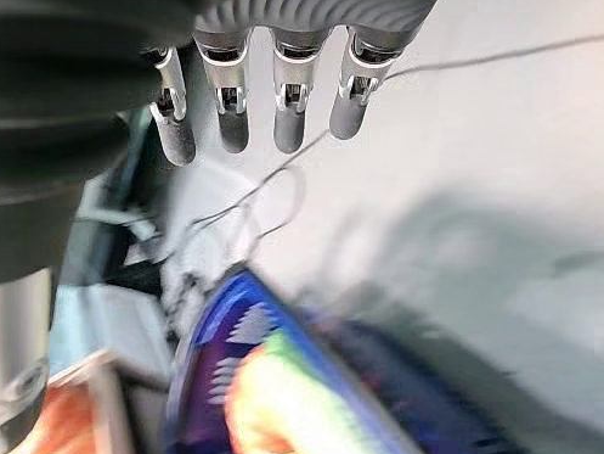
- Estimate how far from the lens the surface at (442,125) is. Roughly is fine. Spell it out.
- eight hundred forty-nine millimetres
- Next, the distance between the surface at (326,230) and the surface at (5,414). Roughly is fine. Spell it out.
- nine hundred forty-seven millimetres
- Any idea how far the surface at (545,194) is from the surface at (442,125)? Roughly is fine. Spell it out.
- two hundred forty-eight millimetres
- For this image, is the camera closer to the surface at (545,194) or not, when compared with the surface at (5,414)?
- no
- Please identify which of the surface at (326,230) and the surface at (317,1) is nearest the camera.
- the surface at (317,1)
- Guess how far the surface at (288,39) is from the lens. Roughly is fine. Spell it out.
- one hundred thirty-two millimetres
